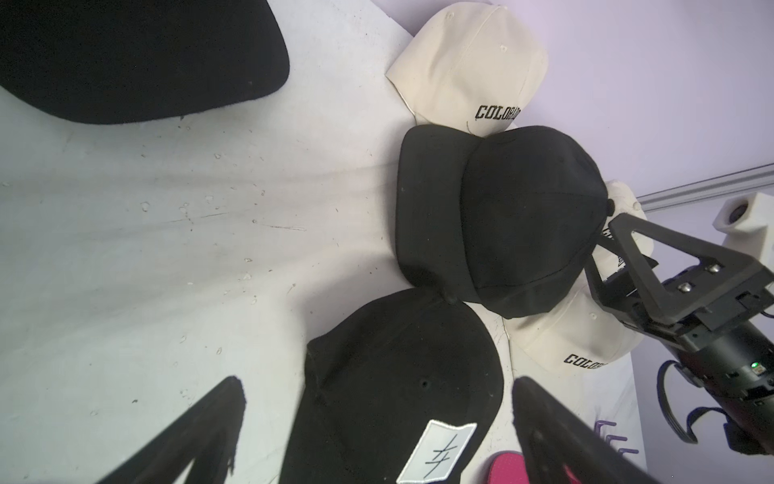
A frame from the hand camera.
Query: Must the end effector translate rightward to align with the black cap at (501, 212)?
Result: Yes.
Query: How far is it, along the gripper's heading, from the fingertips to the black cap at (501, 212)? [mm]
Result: Roughly 173 mm.
